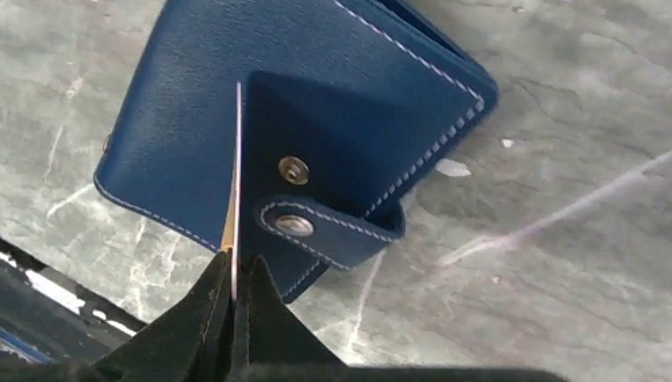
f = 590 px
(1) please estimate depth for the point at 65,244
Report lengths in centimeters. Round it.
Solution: 23 centimeters
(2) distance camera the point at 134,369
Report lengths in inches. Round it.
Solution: 3 inches
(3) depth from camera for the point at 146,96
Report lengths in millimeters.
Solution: 148 millimeters
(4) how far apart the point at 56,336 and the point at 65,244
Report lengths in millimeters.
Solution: 68 millimeters
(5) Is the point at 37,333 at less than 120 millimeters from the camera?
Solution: No
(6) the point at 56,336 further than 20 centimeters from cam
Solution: Yes
